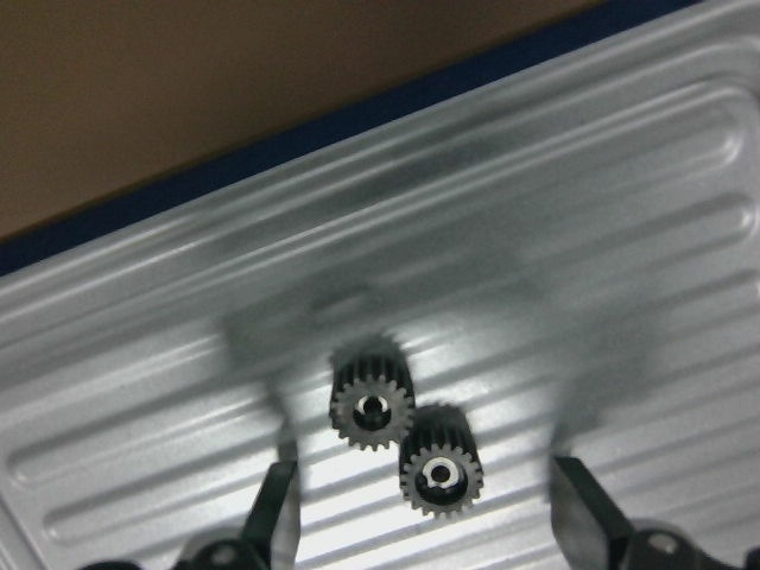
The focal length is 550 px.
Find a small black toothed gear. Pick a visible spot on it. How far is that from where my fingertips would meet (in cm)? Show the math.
Where the fingertips would meet: pixel (423, 483), depth ≈ 16.0 cm
Small black toothed gear: pixel (439, 462), depth ≈ 14.3 cm
Ahead = object depth - fingertip depth = 14.3 - 16.0 = -1.7 cm
Right of the fingertips ≈ 0.3 cm
Down from the fingertips ≈ -1.2 cm
Straight-line distance = √(ahead² + right² + down²) = √((-1.7)² + 0.3² + (-1.2)²) = 2.1 cm
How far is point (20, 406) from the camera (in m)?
0.148
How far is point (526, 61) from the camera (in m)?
0.129
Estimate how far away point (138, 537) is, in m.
0.158
